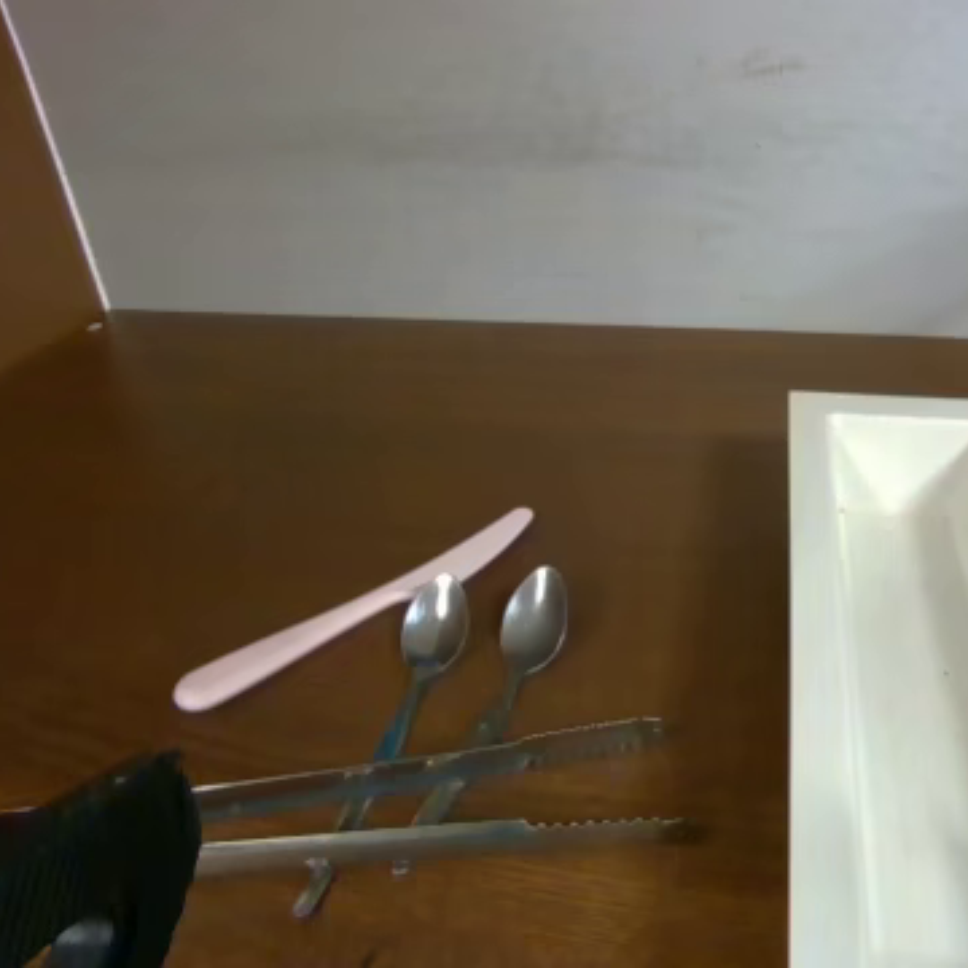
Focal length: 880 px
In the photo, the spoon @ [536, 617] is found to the left of the gripper.
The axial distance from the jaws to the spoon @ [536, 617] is twenty-two centimetres.
